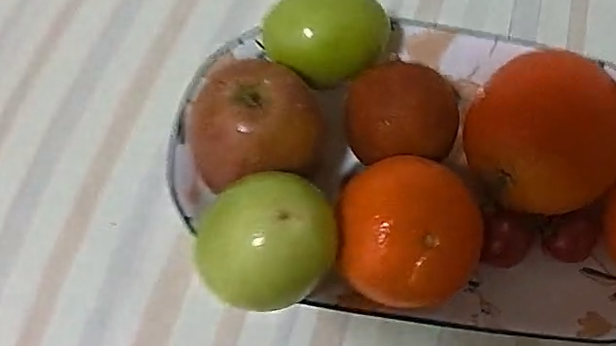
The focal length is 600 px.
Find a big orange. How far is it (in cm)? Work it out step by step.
Location: (412, 225)
Edge pixels: (410, 155), (410, 307)
Size in pixels = 307 - 155 = 152 px
Actual size ≈ 6.2 cm
Depth = focal length * actual size / size in pixels = 600 * 6.2 / 152 = 24.5 cm
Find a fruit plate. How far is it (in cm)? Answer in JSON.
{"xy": [590, 300], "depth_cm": 27.4}
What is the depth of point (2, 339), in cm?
27.5
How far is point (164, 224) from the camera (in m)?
0.301
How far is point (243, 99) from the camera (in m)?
0.249
